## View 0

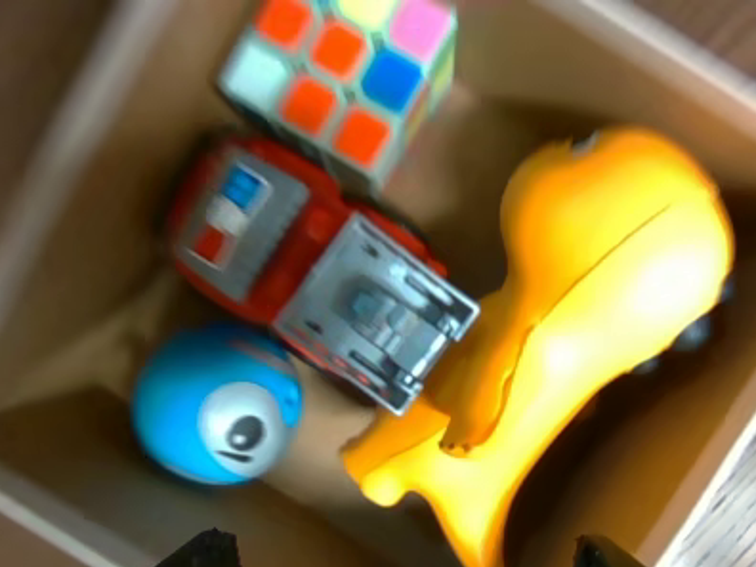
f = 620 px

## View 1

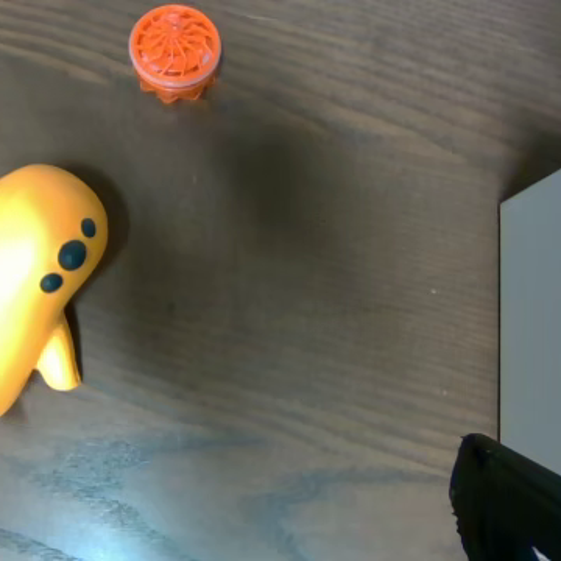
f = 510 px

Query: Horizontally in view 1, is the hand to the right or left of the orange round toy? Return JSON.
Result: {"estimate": "right"}
